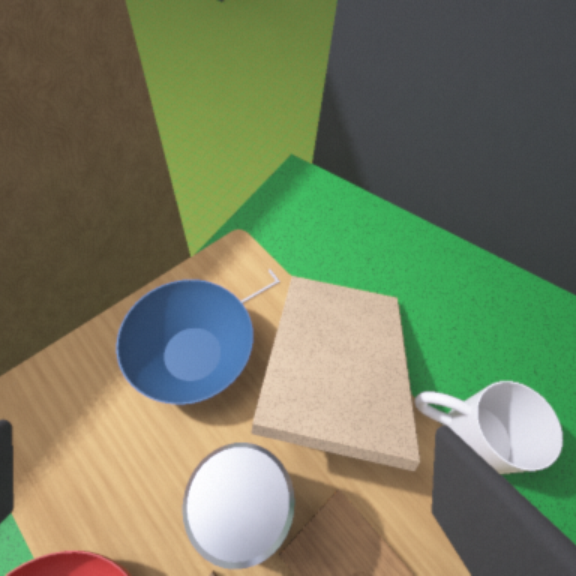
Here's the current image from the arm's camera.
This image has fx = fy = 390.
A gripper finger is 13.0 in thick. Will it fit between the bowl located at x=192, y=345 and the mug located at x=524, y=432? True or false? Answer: False
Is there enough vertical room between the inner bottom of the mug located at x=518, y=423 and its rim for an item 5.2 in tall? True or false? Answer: False
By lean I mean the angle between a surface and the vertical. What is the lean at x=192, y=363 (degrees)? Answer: 90°
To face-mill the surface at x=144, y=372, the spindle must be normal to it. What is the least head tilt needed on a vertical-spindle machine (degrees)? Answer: 53°
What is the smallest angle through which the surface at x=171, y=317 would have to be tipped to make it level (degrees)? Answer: 49°
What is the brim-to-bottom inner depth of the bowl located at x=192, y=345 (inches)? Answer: 1.8 in
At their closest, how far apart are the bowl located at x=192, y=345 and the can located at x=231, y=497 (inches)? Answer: 2.1 in
